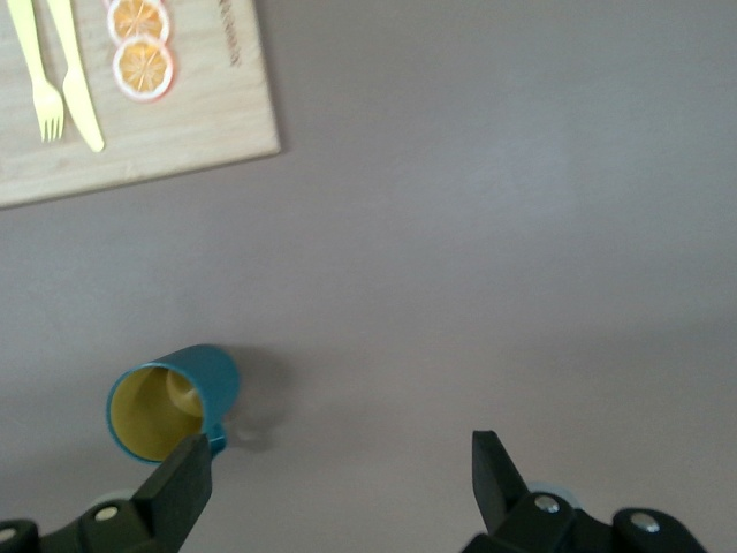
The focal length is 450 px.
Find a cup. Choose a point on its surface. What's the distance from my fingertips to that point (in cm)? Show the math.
Where the fingertips would meet: pixel (342, 440), depth ≈ 16.4 cm
Cup: pixel (175, 396), depth ≈ 44.0 cm
Ahead = object depth - fingertip depth = 44.0 - 16.4 = 27.6 cm
Right of the fingertips ≈ -18.3 cm
Down from the fingertips ≈ 5.8 cm
Total distance = √(ahead² + right² + down²) = √(27.6² + (-18.3)² + 5.8²) = 33.6 cm
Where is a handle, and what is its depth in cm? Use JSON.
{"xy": [24, 28], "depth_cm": 40.6}
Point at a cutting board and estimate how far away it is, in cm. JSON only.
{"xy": [213, 120], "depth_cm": 41.6}
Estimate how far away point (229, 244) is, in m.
0.437
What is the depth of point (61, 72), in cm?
41.1
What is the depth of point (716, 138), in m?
0.426
